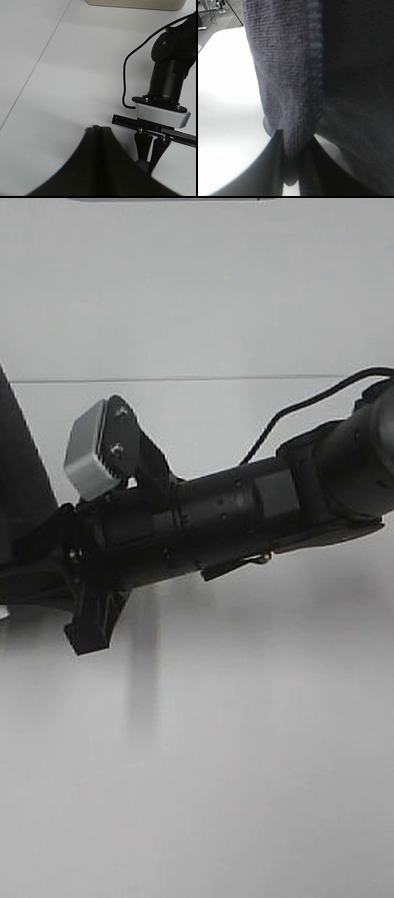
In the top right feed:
[INFO] the spot at pixel (305, 130)/the spot at pixel (209, 18) farther from lens: The spot at pixel (209, 18).
[INFO] the spot at pixel (280, 153) ↔ the spot at pixel (254, 173) distance: 19 mm.
[INFO] the spot at pixel (216, 16) depth (from camera): 3130 mm.
[INFO] d(the spot at pixel (229, 25), the spot at pixel (250, 149)): 2911 mm.
[INFO] line length the spot at pixel (305, 130) to the spot at pixel (209, 18): 3533 mm.
[INFO] which farther the spot at pixel (250, 149) vs the spot at pixel (254, 173): The spot at pixel (250, 149).
